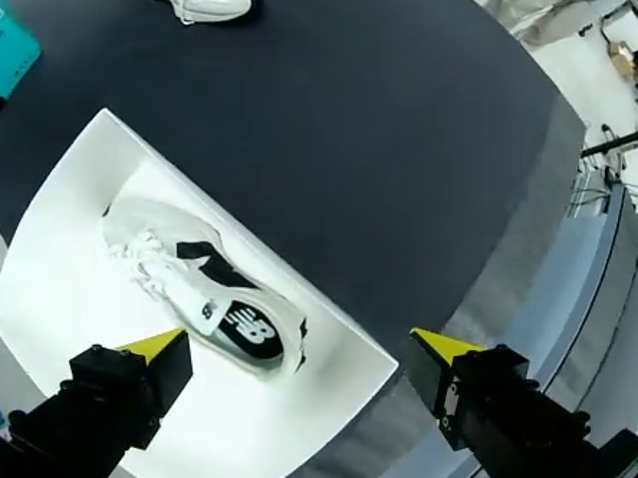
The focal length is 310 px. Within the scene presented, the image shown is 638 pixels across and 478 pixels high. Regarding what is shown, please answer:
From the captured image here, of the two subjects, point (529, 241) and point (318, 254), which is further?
point (529, 241)

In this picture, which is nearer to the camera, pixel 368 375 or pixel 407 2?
pixel 368 375

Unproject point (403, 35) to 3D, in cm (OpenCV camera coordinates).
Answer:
(14.8, -34.0, 41.4)

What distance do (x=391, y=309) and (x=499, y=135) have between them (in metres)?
0.346

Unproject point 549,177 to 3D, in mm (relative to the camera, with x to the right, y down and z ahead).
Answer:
(450, -110, 456)

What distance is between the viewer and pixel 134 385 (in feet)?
0.210

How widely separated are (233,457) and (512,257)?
0.536 metres

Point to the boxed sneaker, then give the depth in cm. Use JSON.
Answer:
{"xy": [210, 300], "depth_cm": 28.9}

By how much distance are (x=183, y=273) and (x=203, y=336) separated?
0.231 ft

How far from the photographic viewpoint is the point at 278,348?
338 millimetres

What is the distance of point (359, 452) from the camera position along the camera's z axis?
403 mm

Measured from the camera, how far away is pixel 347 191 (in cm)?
39.6

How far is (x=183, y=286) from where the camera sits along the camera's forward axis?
0.284 m

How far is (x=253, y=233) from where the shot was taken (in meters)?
0.379

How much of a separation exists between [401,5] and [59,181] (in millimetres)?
595

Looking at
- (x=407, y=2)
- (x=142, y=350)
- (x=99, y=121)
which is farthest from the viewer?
(x=407, y=2)

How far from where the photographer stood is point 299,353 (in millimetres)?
303

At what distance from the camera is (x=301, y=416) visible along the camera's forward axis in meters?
0.316
